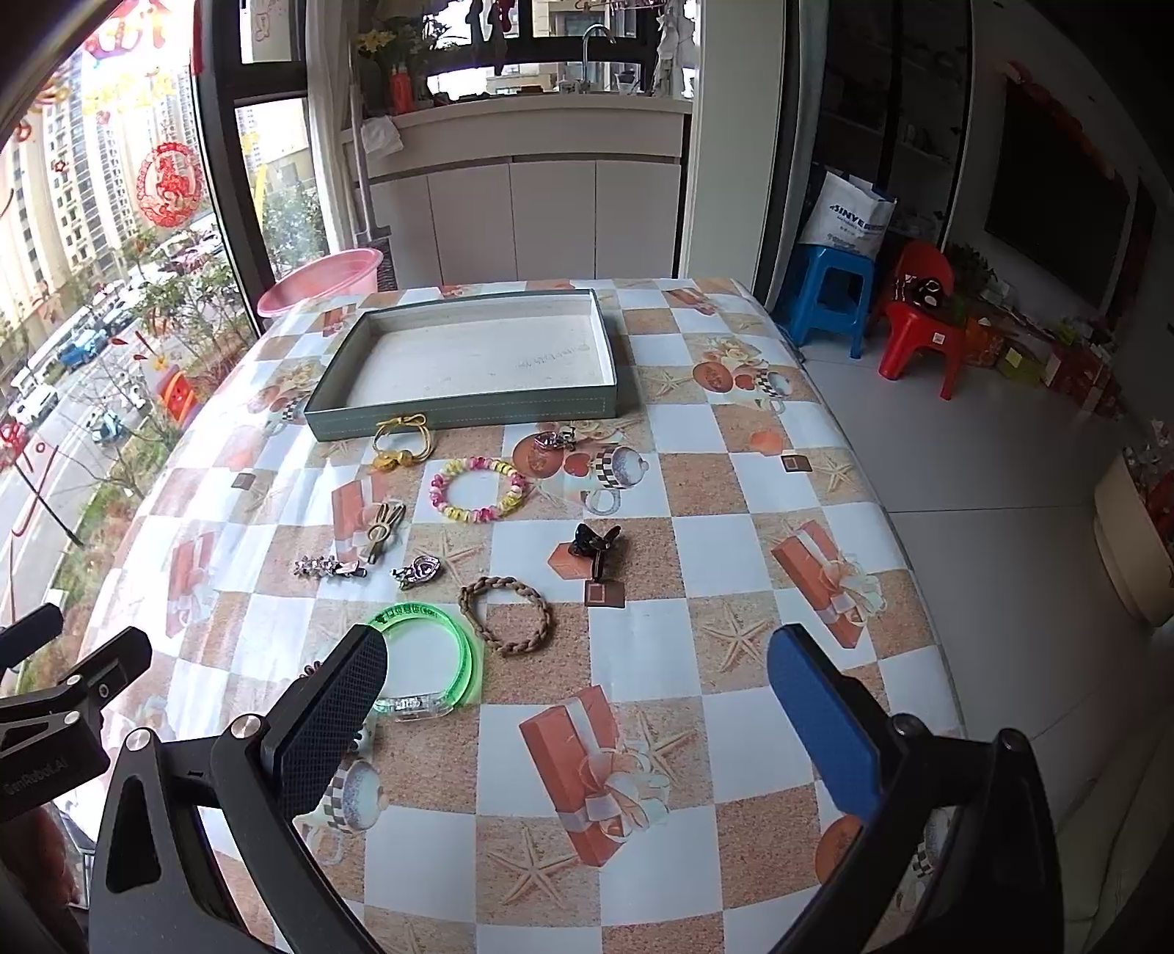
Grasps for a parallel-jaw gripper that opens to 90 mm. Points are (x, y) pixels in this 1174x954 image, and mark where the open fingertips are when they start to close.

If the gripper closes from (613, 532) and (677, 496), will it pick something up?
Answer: No

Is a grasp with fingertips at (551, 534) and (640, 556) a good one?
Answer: Yes

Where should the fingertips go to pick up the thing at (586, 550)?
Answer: [[564, 536], [624, 558]]

